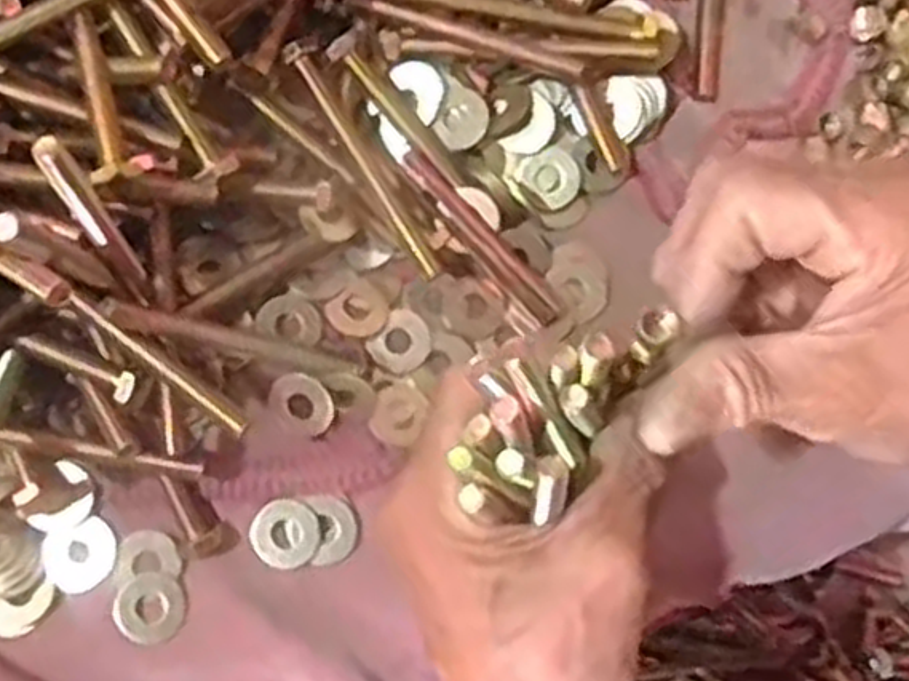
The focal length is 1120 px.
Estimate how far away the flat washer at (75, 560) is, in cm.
40.6
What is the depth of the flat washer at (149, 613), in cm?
40.2
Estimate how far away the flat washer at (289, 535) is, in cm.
41.1
